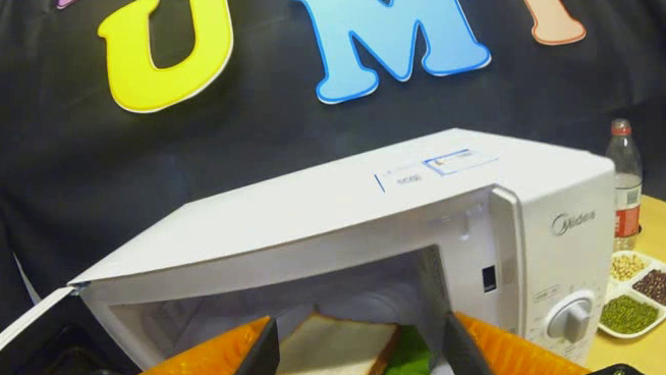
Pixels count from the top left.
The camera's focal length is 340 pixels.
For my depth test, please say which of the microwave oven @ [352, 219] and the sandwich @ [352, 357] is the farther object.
sandwich
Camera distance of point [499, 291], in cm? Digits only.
19.6
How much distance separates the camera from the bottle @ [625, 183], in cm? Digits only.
32.8
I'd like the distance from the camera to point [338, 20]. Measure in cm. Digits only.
51.8
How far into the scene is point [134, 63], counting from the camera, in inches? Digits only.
20.3
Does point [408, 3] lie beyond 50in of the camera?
No.
